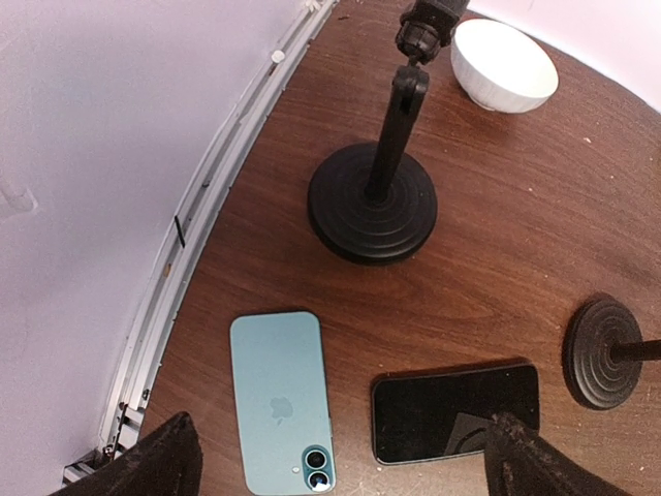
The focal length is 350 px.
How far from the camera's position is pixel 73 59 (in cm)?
13.8

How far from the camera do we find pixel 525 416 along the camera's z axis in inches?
9.73

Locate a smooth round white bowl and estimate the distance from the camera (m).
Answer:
(506, 64), 0.314 m

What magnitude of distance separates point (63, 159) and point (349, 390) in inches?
10.23

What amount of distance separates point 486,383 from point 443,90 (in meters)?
0.30

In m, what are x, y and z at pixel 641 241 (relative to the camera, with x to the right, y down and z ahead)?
(0.364, -0.020, 0.310)

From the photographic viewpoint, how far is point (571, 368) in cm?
25.7

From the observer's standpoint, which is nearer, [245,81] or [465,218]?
[465,218]

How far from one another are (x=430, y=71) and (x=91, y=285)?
401 mm

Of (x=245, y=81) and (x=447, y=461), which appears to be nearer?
(x=447, y=461)

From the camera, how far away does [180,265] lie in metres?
0.29

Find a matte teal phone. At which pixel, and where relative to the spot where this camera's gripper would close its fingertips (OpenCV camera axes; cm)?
(279, 398), offset (-4.7, 5.3, 15.4)

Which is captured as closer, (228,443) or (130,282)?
(228,443)

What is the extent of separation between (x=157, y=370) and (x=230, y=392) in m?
0.07

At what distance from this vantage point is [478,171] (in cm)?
31.8

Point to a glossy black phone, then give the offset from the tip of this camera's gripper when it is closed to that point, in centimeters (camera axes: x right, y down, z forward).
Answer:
(457, 411), offset (9.2, 6.9, 15.6)

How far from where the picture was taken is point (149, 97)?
221 millimetres

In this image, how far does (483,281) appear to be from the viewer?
28.7cm

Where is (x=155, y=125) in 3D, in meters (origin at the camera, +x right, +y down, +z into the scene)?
(-0.151, -0.109, 0.244)

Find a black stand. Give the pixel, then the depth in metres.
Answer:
[372, 202], 0.282 metres

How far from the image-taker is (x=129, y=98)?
19.9 cm
